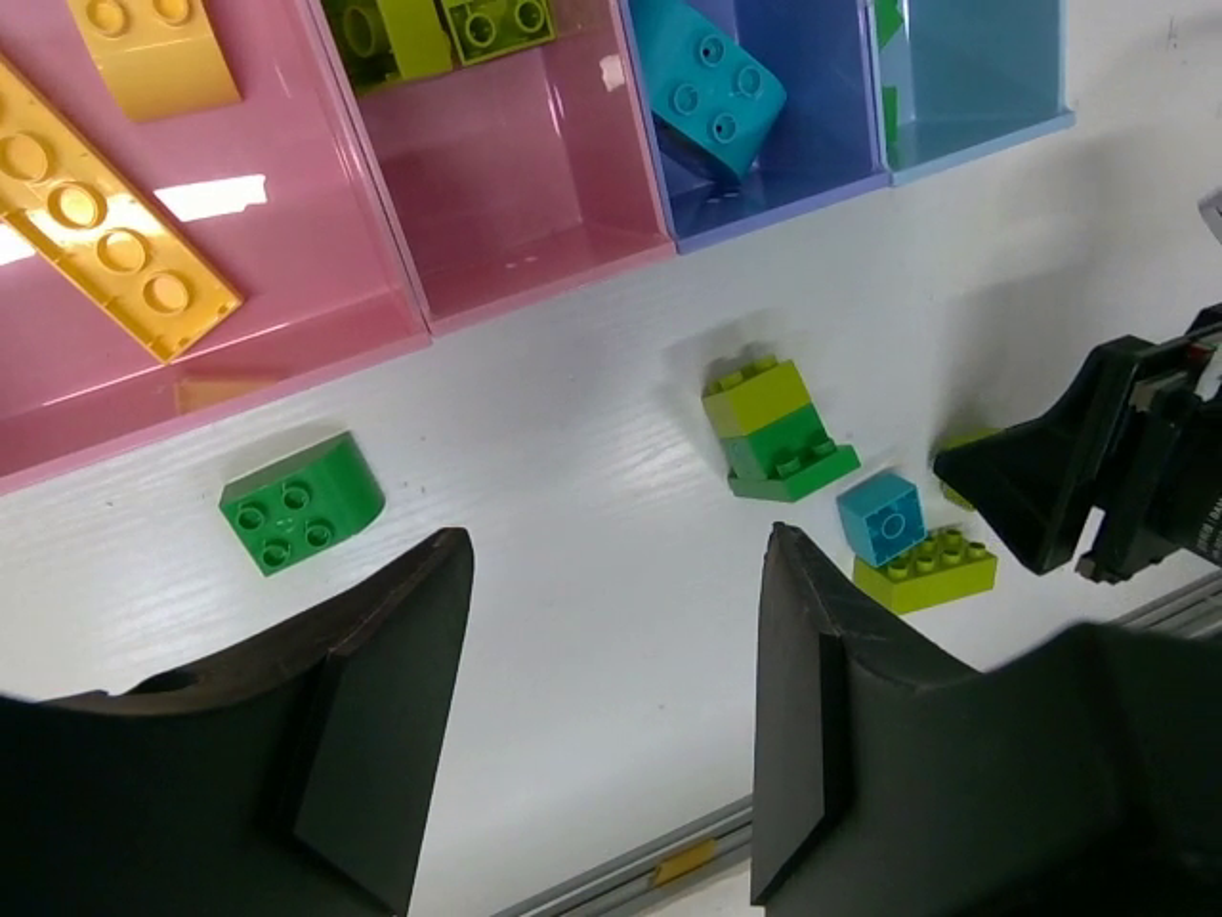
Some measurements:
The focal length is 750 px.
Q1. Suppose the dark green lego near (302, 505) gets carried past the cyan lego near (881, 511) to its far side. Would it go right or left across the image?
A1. Right.

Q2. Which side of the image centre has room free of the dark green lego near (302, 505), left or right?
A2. Right.

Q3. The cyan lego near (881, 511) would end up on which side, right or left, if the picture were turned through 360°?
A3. Right.

